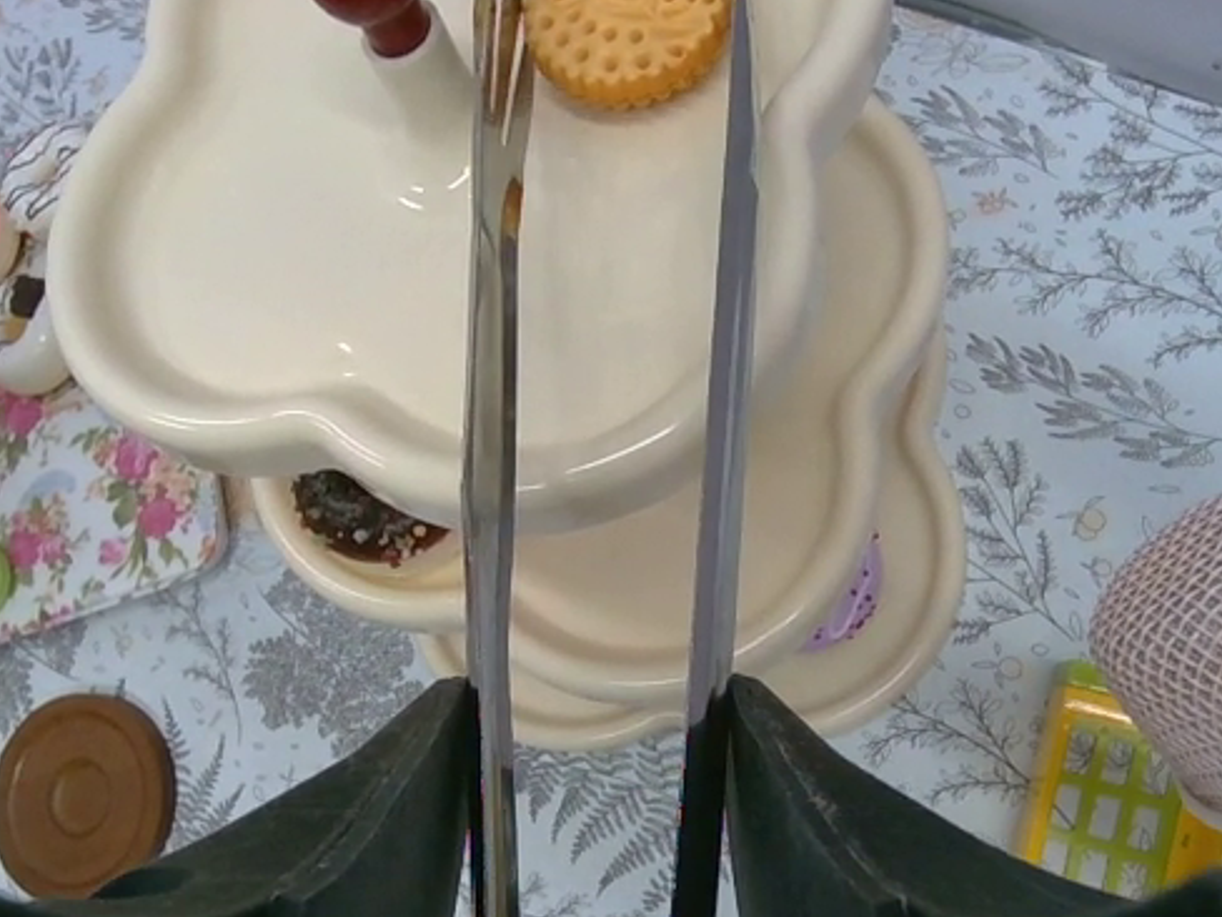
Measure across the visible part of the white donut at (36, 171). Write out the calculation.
Real span ≈ 6.2 cm
Opposite edges: (16, 224), (57, 124)
Span in the image = sqrt((57 - 16)^2 + (224 - 124)^2) = 108 px
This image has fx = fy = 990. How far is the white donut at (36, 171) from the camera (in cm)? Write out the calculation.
Depth = focal length * real span / span in the image = 990 * 6.2 / 108 = 56.8 cm
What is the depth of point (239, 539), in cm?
51.6
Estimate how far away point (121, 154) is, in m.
0.24
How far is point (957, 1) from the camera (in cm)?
44.8
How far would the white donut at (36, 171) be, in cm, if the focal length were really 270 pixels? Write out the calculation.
Depth = focal length * real span / span in the image = 270 * 6.2 / 108 = 15.5 cm
